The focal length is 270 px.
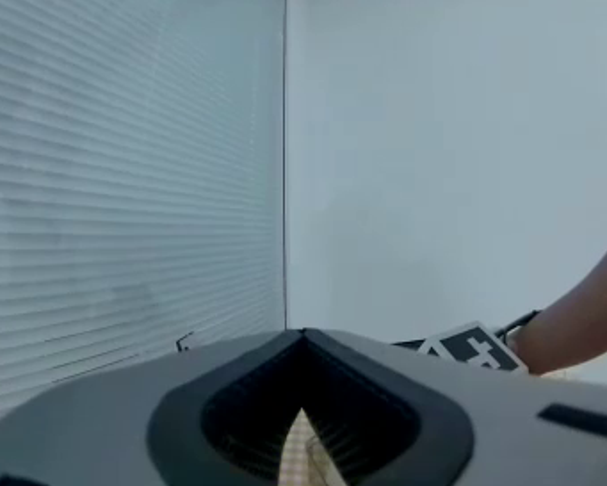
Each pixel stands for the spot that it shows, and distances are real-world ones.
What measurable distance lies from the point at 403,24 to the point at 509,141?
70.5cm

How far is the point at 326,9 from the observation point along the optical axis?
1064 mm

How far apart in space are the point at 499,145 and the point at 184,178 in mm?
1066

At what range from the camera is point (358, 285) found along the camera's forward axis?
1067 millimetres

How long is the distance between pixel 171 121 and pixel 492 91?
1130 millimetres

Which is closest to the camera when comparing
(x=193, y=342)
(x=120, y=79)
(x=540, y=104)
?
(x=120, y=79)

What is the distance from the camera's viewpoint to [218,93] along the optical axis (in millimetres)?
618

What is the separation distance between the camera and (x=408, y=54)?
93.7cm

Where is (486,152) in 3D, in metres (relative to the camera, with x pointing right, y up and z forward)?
(0.693, 0.322, 0.856)

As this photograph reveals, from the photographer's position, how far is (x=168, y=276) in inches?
20.86

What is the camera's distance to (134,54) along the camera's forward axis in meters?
0.385

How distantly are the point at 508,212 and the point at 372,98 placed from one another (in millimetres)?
704

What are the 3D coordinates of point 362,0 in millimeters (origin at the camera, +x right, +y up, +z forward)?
(300, 1186, 993)

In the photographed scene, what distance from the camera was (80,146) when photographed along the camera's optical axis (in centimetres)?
33.5

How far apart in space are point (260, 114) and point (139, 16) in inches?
18.47

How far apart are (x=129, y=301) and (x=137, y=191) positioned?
0.677 ft

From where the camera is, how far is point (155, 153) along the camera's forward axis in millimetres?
479

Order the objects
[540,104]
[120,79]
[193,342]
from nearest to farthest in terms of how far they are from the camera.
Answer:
[120,79]
[193,342]
[540,104]

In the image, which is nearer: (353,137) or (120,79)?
(120,79)

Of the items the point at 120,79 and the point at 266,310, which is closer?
the point at 120,79

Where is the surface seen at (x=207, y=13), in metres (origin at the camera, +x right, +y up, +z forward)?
(-0.258, 0.600, 0.531)

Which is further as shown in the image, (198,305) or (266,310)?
(266,310)

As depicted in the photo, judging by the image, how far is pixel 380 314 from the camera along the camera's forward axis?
103.9 centimetres
